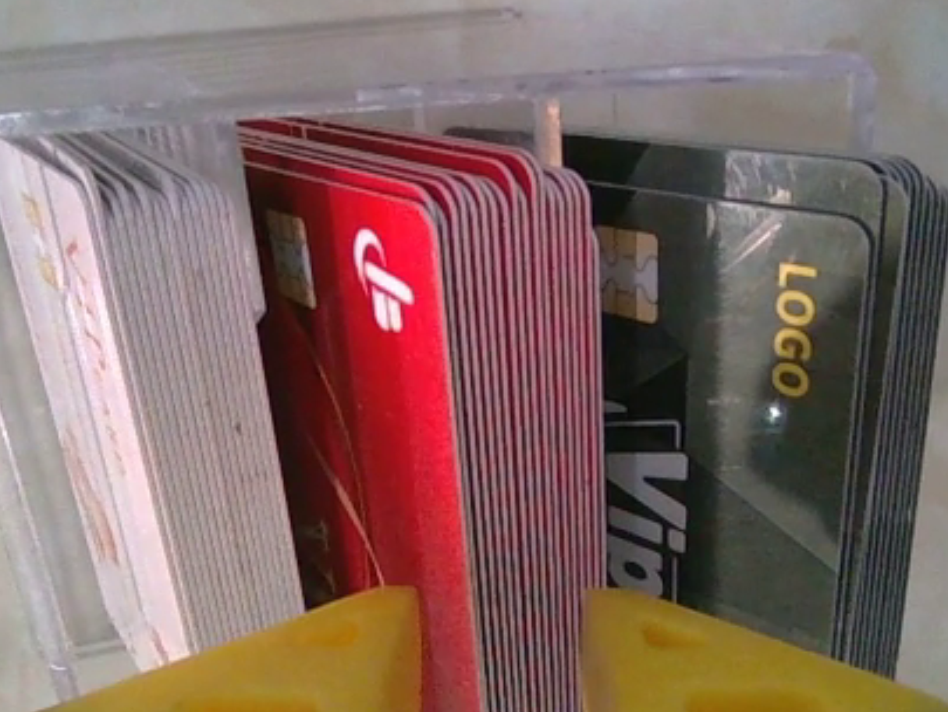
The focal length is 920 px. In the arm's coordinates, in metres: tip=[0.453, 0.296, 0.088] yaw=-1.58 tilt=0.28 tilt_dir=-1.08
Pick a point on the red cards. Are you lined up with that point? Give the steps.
Red cards: pixel (382, 420)
Spot straight below the gripper: (484, 583)
Offset right in the image: about -0.009 m
Offset up in the image: about 0.017 m
Image right, in the arm's axes = (cos(yaw), sin(yaw)) = (cos(-1.58), sin(-1.58)) = (-0.009, -1.000)
Image up, in the arm's axes = (-sin(yaw), cos(yaw)) = (1.000, -0.009)
Move = offset right * image right + offset up * image up = -0.009 * (-0.009, -1.000) + 0.017 * (1.000, -0.009) = (0.017, 0.009) m
Target = tip + move = (0.453, 0.296) + (0.017, 0.009) = (0.470, 0.305) m
Length of the move = sqrt(0.017^2 + 0.009^2) = 0.019 m
Lined up (within 0.02 m)? 0.019 < 0.02, so yes
